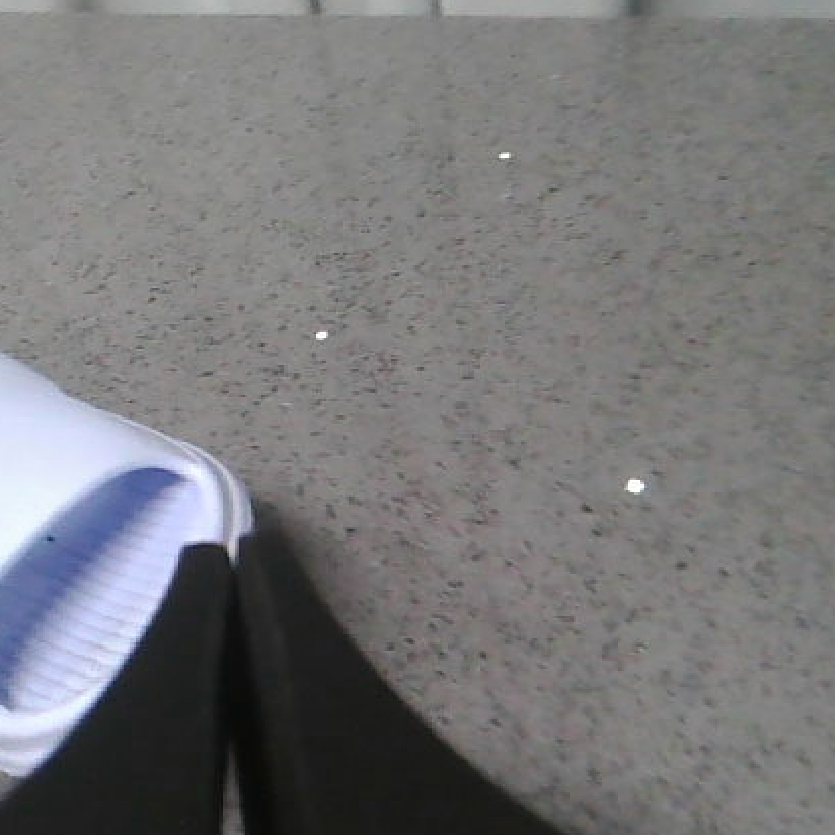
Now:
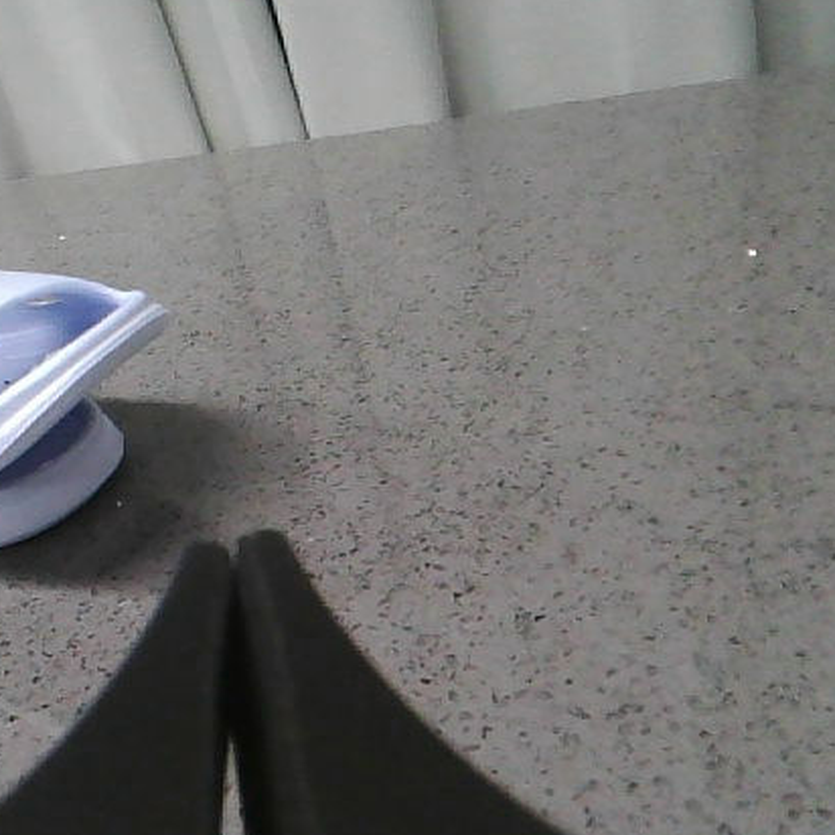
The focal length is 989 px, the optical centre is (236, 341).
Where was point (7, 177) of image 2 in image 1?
[68, 8]
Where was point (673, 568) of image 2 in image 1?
out of view
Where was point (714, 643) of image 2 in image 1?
out of view
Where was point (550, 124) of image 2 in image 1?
[765, 66]
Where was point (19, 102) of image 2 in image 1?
out of view
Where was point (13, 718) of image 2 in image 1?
out of view
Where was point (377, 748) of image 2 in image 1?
on the gripper
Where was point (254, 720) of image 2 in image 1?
on the gripper
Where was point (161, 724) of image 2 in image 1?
on the gripper
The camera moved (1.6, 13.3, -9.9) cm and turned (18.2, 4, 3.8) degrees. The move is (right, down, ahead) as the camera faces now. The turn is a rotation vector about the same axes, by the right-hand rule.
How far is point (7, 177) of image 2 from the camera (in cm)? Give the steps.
Same point in image 1: (68, 8)
Lens distortion: small
Corrected for the turn = (68, 8) rotated by (-18.2, -4, -3.8) degrees = (-5, 345)
Shift in y = 345 - 177 = 168 px
Pixels from centre = 345 - 341 = 4 px
Depth = (focal length × move down - pixels from centre × move ahead) / shift = (989 × 13.3 - 4 × (-9.9)) / 168 = (13153.7 - (-39.6)) / 168 = 13193.3 / 168 = 78.5 cm
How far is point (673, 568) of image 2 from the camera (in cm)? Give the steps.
Same point in image 1: out of view, so can't triangulate
Depth by eye ≈ 26.2 cm
